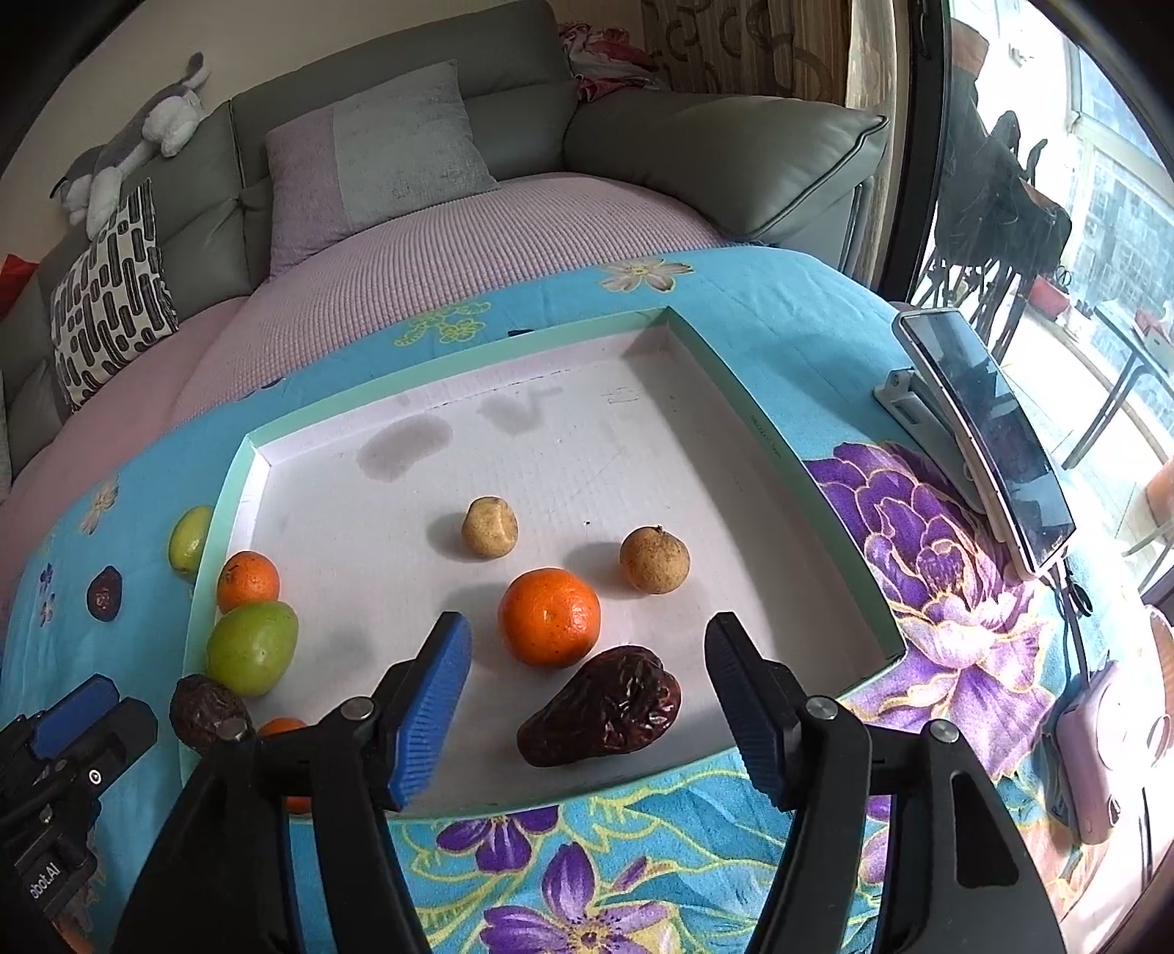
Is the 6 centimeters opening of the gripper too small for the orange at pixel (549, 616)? No
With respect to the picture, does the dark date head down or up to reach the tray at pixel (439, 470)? up
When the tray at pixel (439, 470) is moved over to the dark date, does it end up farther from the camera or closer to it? closer
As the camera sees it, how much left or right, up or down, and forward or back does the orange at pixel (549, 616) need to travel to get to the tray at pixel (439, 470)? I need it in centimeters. 6.5 left / 5.5 up / 8.6 forward
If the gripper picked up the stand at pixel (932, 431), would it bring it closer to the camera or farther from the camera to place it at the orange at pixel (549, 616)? closer
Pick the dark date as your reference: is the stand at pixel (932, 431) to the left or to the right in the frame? right
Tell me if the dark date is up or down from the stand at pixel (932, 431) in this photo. down
